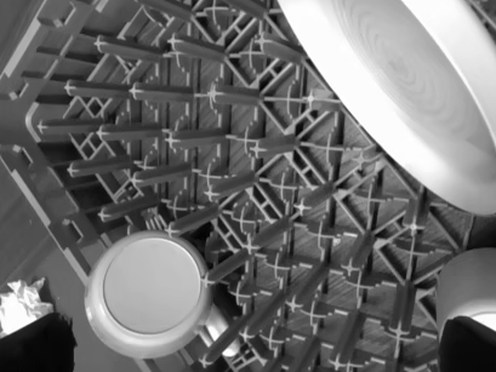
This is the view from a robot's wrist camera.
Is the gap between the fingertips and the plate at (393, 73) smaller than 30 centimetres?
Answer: yes
